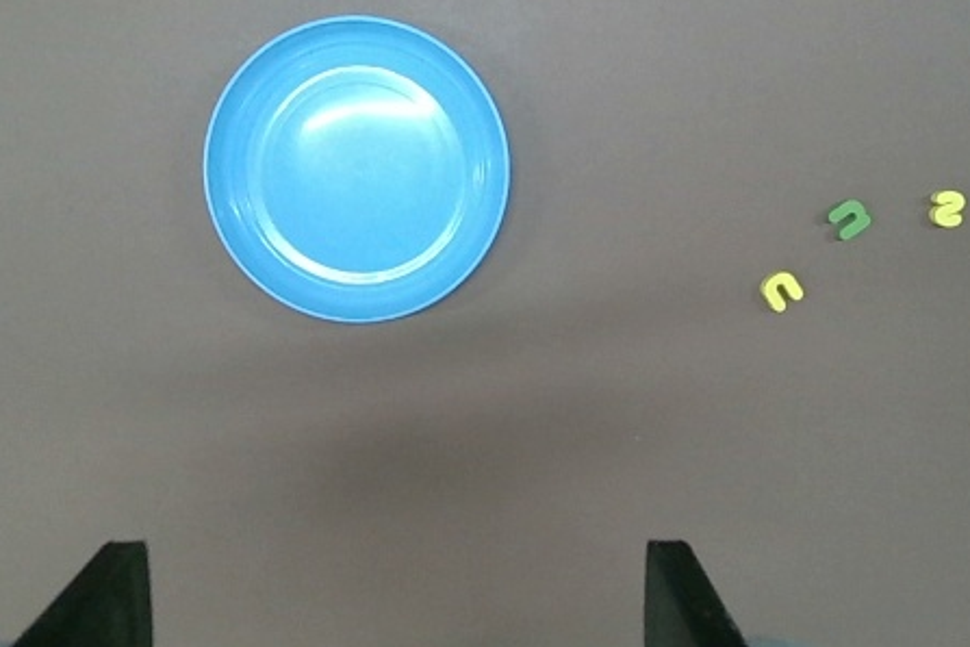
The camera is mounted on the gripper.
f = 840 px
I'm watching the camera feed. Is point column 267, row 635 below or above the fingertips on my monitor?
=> below
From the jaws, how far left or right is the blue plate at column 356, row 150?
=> left 0.054 m
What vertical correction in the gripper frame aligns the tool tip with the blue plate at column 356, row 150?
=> up 0.087 m
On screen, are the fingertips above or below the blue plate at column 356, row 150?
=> below
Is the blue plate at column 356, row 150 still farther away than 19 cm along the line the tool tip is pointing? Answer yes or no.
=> yes
